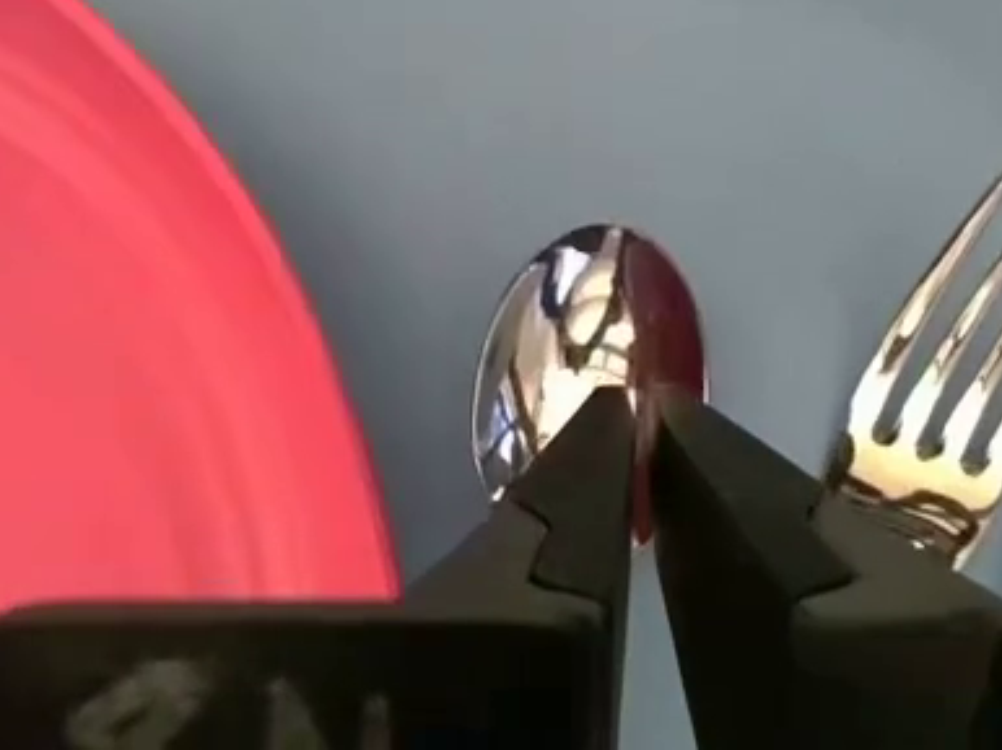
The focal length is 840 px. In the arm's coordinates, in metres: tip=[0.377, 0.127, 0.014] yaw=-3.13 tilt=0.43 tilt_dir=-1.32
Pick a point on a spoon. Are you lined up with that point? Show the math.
Spoon: pixel (572, 338)
Where the gripper would land: (652, 412)
Gap right in the image ≈ -0.010 m
Gap up in the image ≈ 0.011 m
Image right, in the arm's axes = (cos(yaw), sin(yaw)) = (cos(-3.13), sin(-3.13)) = (-1.000, -0.012)
Image up, in the arm's axes = (-sin(yaw), cos(yaw)) = (0.012, -1.000)
Move = gap right × image right + gap up × image up = -0.010 × (-1.000, -0.012) + 0.011 × (0.012, -1.000) = (0.010, -0.011) m
New position = tip + move = (0.377, 0.127) + (0.010, -0.011) = (0.387, 0.116) m
Distance to move = √(0.010² + (-0.011)²) = 0.015 m
Lined up (within 0.02 m)? 0.015 < 0.02, so yes
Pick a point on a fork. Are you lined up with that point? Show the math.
Fork: pixel (933, 473)
Where the gripper would land: (652, 412)
Gap right in the image ≈ 0.040 m
Gap up in the image ≈ -0.008 m
Image right, in the arm's axes = (cos(yaw), sin(yaw)) = (cos(-3.13), sin(-3.13)) = (-1.000, -0.012)
Image up, in the arm's axes = (-sin(yaw), cos(yaw)) = (0.012, -1.000)
Move = gap right × image right + gap up × image up = 0.040 × (-1.000, -0.012) + (-0.008) × (0.012, -1.000) = (-0.040, 0.008) m
New position = tip + move = (0.377, 0.127) + (-0.040, 0.008) = (0.337, 0.135) m
Distance to move = √((-0.040)² + 0.008²) = 0.041 m
Lined up (within 0.02 m)? 0.041 ≥ 0.02, so no
